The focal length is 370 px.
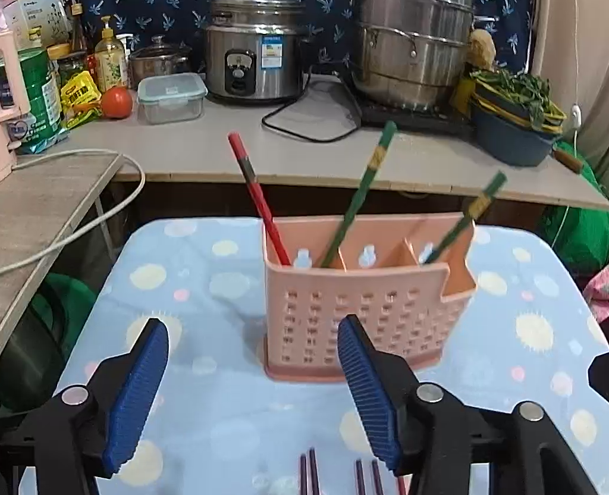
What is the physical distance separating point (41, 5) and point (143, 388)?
1.12m

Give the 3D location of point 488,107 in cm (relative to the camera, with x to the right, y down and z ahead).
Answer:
(40.1, -28.4, 66.7)

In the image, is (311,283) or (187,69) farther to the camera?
(187,69)

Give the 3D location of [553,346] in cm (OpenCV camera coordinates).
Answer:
(31.7, 12.6, 37.0)

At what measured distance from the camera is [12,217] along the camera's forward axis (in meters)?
0.38

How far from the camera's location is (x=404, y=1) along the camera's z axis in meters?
0.58

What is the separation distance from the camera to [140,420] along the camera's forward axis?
0.08 m

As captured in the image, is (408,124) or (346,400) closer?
(346,400)

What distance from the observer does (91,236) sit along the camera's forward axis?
58.5cm

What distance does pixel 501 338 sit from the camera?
383 millimetres

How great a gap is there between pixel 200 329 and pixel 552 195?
704mm

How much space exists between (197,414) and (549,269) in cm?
53.6

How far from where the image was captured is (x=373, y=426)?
0.08 metres

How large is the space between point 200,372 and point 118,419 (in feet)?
0.94

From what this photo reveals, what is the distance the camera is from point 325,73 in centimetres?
106.1

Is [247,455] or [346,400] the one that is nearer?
[247,455]

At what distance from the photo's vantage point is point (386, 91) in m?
0.73

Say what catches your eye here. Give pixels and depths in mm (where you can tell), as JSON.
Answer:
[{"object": "steel steamer pot", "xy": [414, 34], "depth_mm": 613}, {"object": "red chopstick", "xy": [256, 198], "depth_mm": 277}, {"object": "dotted blue tablecloth", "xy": [226, 412], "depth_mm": 303}, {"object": "rice cooker", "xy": [253, 49], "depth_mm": 696}, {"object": "counter", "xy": [310, 150], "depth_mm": 639}, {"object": "pink perforated utensil holder", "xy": [363, 311]}]
